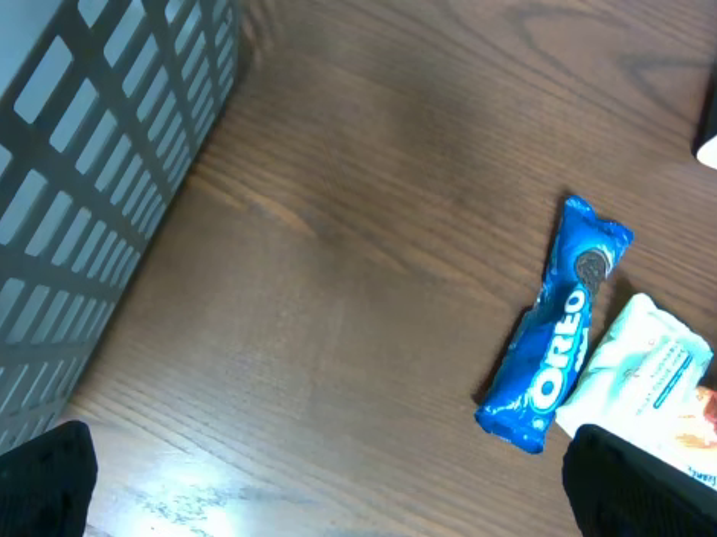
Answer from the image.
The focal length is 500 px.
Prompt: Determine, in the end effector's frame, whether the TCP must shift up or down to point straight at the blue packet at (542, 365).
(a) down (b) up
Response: (a)

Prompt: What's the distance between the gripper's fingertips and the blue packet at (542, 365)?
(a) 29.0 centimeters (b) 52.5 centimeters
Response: (a)

